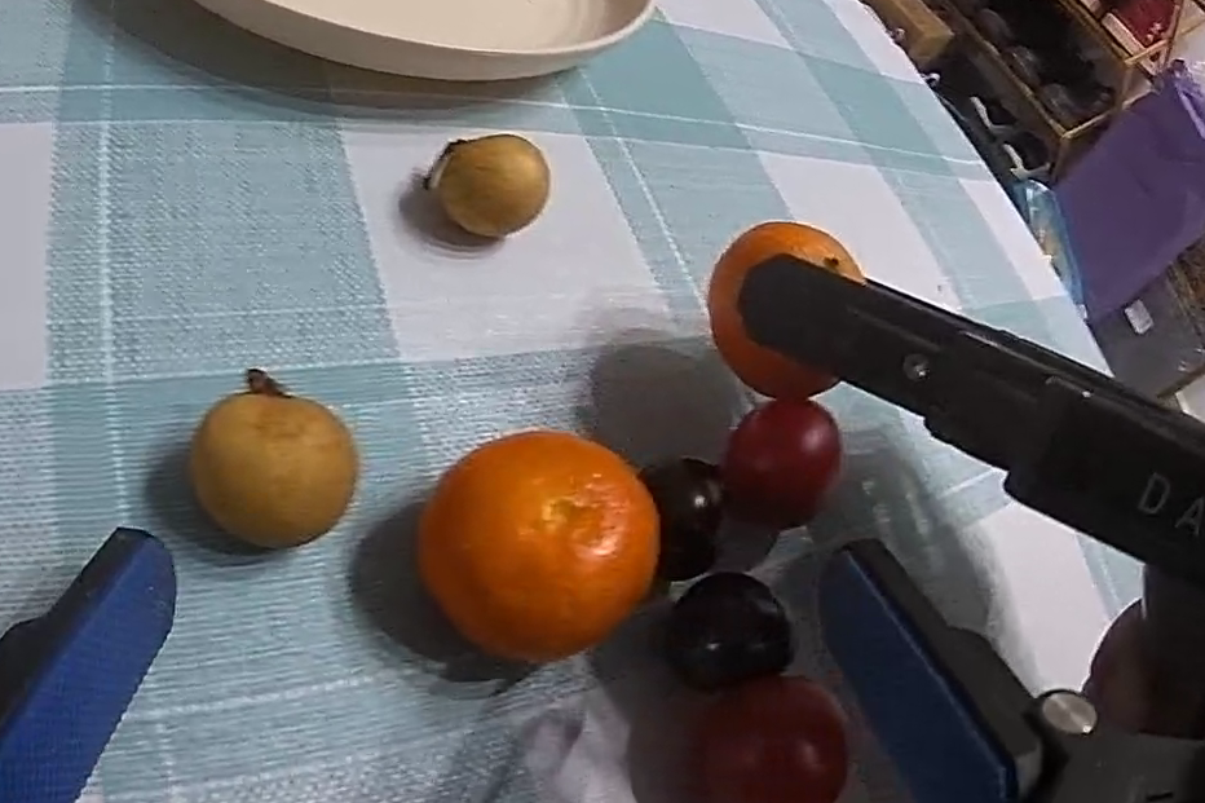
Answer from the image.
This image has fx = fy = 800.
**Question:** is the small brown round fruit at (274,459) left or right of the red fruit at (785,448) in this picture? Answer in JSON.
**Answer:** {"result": "left"}

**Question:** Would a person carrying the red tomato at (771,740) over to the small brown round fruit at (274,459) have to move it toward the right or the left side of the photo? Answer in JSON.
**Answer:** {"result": "left"}

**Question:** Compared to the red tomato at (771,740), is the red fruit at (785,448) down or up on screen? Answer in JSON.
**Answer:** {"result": "up"}

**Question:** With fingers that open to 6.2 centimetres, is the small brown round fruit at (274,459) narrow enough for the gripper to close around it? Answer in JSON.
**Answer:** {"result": true}

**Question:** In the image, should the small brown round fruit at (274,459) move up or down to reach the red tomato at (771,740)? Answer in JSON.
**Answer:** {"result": "down"}

